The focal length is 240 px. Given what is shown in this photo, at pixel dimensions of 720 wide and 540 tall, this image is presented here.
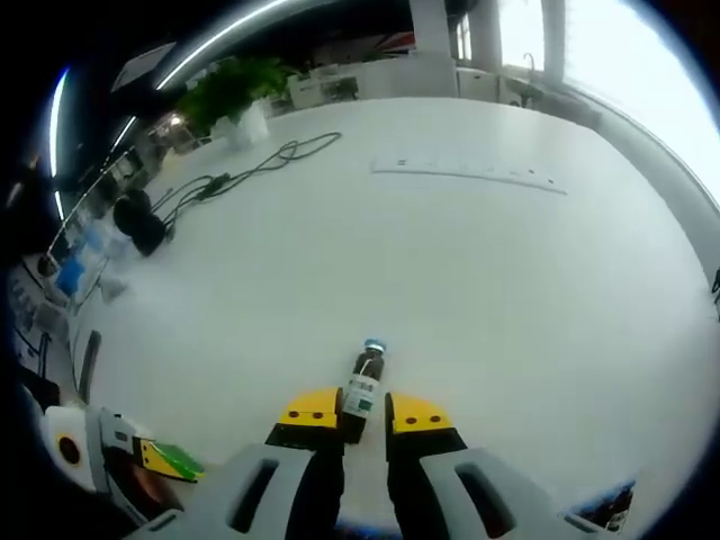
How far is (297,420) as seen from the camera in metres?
0.077

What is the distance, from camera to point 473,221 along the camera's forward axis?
0.724 feet

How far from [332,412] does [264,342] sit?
0.114 meters

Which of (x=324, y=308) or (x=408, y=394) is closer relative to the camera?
(x=408, y=394)

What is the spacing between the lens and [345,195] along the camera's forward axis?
280 millimetres

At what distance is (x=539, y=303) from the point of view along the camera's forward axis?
15.4 cm

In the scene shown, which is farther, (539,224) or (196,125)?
(196,125)

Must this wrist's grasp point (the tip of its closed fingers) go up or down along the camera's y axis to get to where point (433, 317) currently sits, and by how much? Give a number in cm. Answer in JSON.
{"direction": "up", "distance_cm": 2.4}

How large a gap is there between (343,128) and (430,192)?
348 millimetres

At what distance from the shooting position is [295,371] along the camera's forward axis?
0.506ft

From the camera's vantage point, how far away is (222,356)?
6.63 inches

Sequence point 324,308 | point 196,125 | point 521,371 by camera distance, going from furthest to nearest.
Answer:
point 196,125, point 324,308, point 521,371

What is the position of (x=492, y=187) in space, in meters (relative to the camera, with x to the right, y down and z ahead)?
(0.151, -0.108, 0.254)

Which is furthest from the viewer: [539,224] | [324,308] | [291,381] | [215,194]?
[215,194]

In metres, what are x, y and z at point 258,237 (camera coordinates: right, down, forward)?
(-0.135, -0.043, 0.258)

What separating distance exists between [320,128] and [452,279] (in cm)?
52.9

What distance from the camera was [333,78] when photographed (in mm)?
2141

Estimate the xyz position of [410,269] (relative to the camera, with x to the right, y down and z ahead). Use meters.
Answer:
(0.032, -0.004, 0.195)

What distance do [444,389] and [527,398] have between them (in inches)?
2.33

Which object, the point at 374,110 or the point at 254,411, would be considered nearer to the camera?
the point at 254,411

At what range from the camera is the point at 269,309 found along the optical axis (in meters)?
0.191

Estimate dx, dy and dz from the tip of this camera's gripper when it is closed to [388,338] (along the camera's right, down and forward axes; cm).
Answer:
(0.1, -1.1, 3.4)

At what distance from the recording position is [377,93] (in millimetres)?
1738

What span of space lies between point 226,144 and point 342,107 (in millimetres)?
467

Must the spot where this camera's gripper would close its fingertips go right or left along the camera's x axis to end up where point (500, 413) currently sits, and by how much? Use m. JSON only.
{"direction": "right", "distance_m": 0.070}

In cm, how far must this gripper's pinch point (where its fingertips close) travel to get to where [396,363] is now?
2.2

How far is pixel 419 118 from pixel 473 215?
0.379 metres
